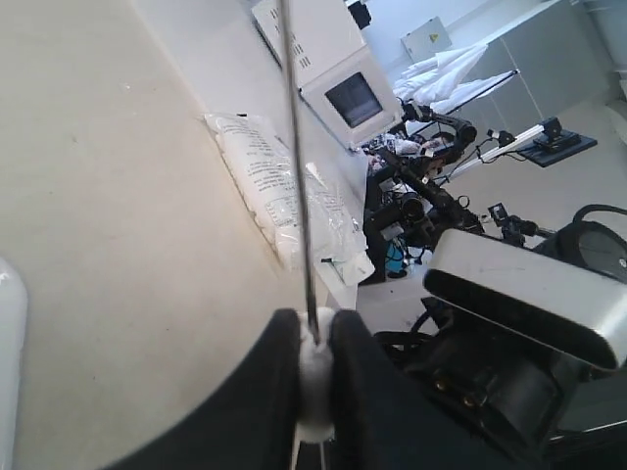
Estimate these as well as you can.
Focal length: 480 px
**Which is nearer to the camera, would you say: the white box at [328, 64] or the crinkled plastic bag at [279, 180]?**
the crinkled plastic bag

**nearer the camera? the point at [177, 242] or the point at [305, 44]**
the point at [177, 242]

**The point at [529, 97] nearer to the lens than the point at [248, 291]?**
nope

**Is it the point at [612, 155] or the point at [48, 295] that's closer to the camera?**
the point at [48, 295]

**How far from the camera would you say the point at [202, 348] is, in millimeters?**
approximately 452 mm

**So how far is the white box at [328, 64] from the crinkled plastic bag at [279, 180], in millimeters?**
approximately 802 mm

